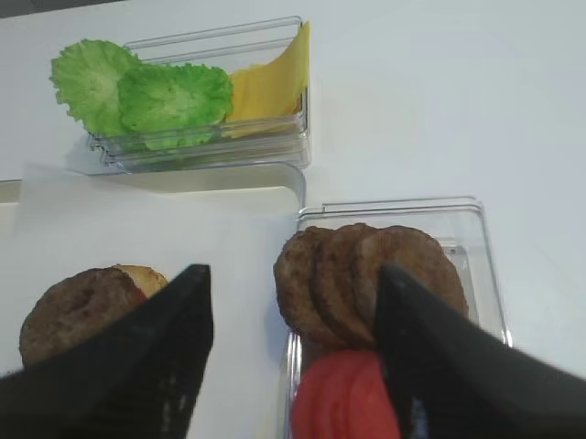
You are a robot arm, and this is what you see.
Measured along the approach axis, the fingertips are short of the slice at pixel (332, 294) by 140 millimetres.
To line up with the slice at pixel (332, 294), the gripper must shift right.
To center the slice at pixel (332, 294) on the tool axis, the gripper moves 25 millimetres to the right and 90 millimetres down.
